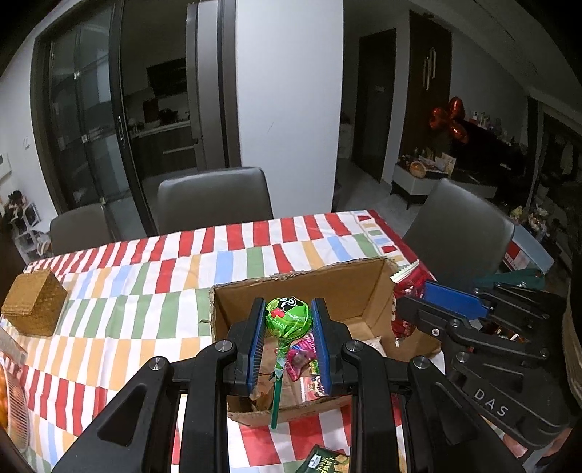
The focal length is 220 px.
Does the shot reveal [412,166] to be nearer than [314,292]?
No

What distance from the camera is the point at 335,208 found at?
2.102 metres

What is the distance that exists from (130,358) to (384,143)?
2.995m

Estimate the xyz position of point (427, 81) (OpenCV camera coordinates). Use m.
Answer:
(1.460, -1.747, 1.509)

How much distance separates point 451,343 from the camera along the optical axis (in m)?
0.081

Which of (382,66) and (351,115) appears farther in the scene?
(351,115)

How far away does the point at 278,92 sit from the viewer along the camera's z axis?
3.290 ft

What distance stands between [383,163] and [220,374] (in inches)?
116.71

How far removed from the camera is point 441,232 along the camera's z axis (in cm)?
67.6

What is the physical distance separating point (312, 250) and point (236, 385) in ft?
1.528

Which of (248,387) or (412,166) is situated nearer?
(248,387)

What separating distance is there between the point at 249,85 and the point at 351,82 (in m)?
2.585

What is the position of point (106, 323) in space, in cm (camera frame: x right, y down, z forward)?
(-38.6, 16.1, 33.8)

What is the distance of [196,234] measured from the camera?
0.572 meters

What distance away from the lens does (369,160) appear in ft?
9.410

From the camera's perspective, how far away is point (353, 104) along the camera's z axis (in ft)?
9.244

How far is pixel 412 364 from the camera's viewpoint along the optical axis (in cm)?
6.4

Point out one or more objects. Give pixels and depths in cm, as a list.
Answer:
- green lollipop (288, 316): 10.8 cm
- striped tabletop (145, 291): 41.5 cm
